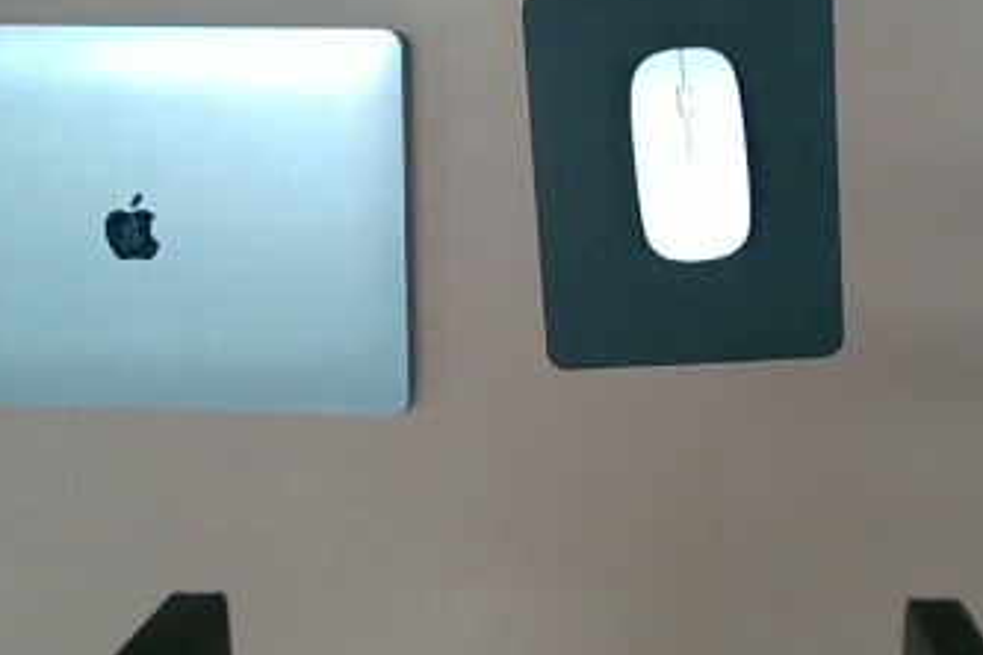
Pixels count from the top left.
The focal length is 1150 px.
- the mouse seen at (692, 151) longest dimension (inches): 4.4
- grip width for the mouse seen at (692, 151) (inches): 2.2
